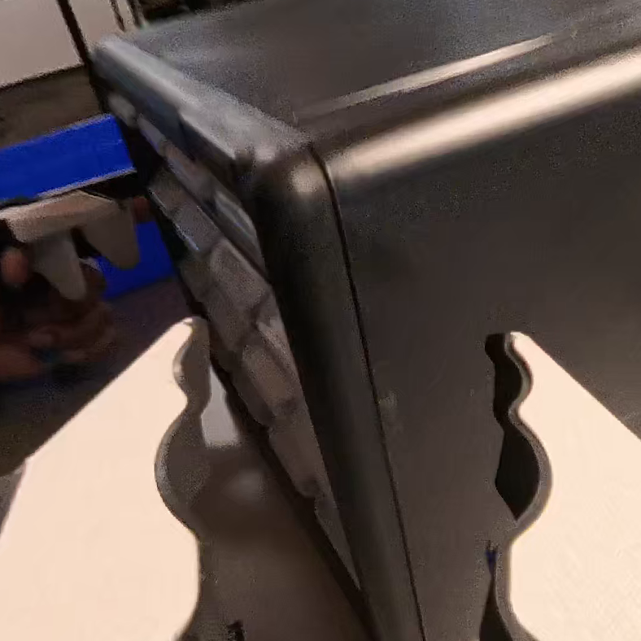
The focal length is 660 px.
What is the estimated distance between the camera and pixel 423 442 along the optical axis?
182mm

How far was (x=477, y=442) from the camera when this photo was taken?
0.193 m

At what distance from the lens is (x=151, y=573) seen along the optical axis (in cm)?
7.5

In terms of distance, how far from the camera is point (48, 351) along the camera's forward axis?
0.456m

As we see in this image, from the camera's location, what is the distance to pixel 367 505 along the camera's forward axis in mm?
186

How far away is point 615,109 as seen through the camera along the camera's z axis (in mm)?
163

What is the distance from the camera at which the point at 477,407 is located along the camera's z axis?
186mm

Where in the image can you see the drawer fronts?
[222,257]

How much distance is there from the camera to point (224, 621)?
288mm

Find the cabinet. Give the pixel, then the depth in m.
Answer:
[551,207], 0.167 m
